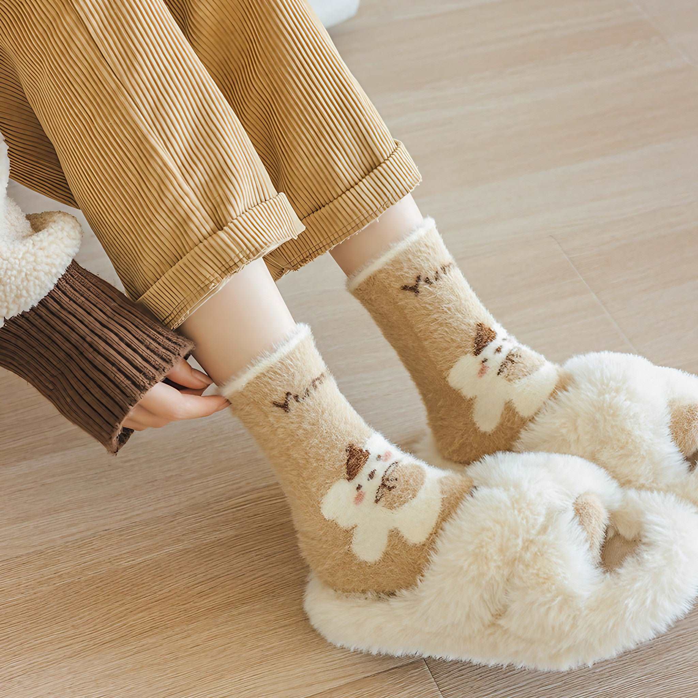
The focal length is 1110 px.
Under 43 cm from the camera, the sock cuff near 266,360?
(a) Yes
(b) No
(b)
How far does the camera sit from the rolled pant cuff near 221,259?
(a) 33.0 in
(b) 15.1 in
(a)
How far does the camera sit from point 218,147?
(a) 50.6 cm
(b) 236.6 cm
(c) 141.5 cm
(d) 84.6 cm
(d)
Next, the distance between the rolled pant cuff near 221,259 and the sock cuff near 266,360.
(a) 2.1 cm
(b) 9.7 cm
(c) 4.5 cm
(b)
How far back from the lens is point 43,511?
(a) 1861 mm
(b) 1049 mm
(b)
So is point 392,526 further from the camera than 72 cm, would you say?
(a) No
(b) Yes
(b)
